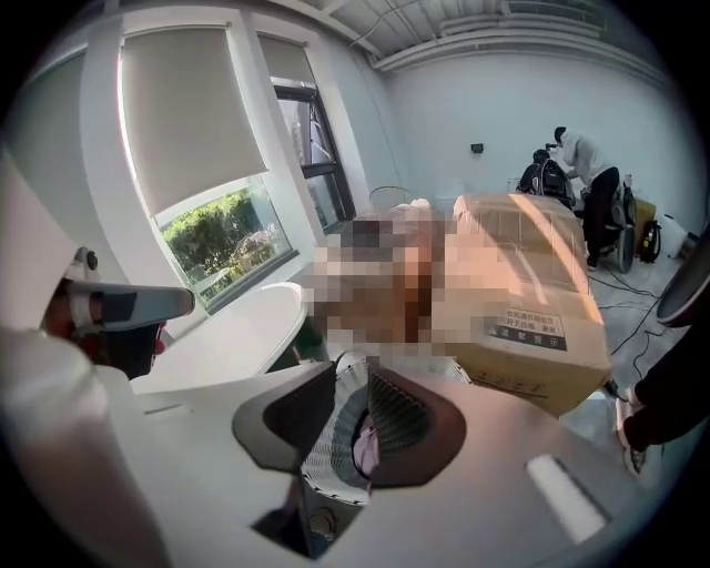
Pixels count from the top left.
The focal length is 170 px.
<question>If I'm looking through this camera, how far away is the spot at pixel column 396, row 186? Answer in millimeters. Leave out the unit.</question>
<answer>1966</answer>
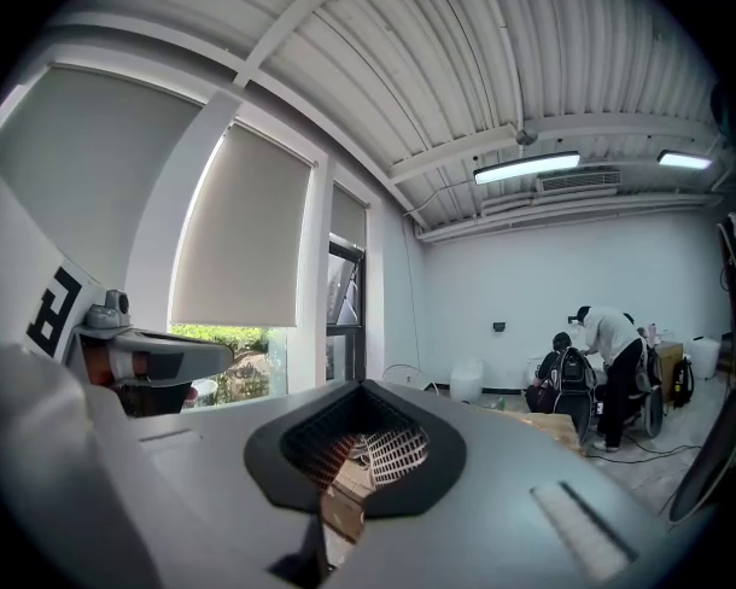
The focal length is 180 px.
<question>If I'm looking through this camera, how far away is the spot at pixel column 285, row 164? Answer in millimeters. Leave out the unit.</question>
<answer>1201</answer>
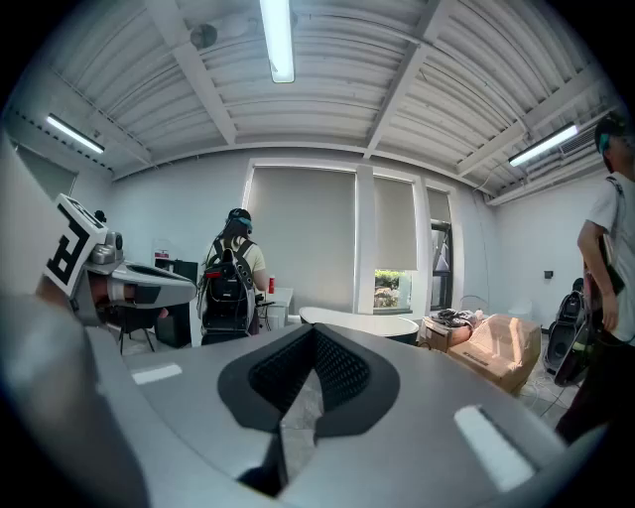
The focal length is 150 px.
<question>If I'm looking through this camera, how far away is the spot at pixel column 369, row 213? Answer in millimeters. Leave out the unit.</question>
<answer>1867</answer>
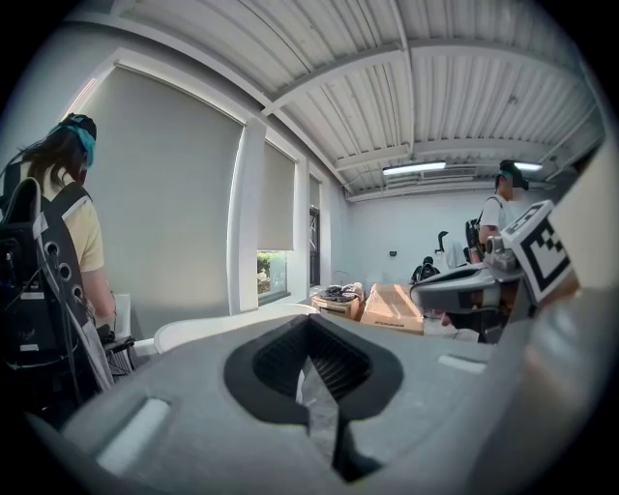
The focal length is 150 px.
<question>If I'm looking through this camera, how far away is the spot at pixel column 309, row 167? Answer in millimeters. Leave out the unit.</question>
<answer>2172</answer>
